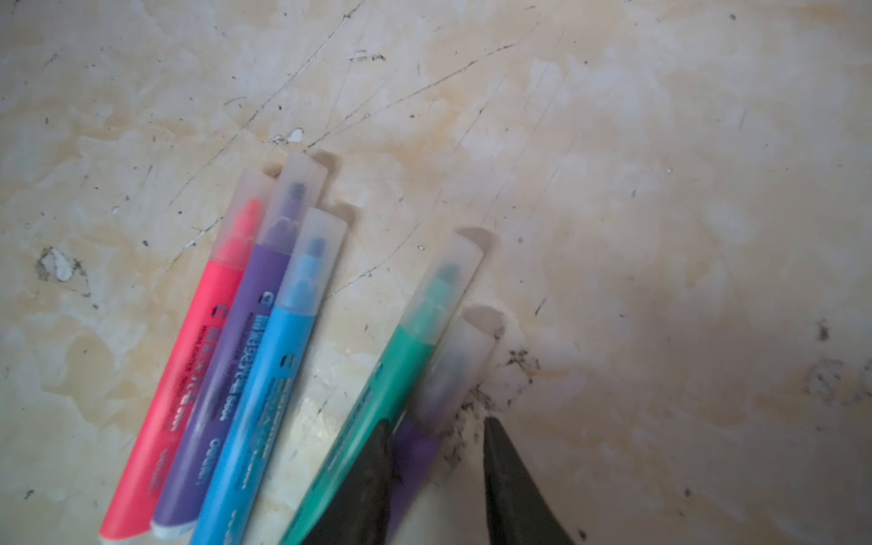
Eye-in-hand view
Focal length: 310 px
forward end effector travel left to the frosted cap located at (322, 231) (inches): 2
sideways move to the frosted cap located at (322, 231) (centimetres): left: 5
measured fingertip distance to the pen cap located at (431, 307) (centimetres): 4
